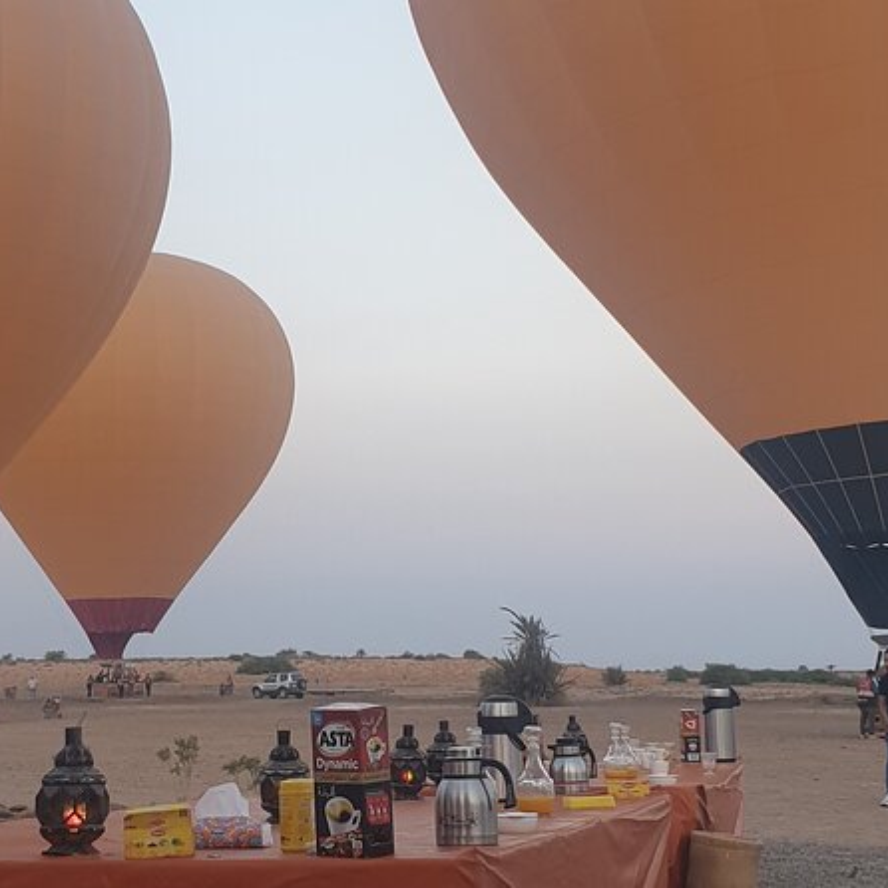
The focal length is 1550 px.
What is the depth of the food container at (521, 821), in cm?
478.7
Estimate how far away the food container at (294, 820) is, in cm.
439.5
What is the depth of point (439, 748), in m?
6.57
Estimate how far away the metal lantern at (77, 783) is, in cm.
444.9
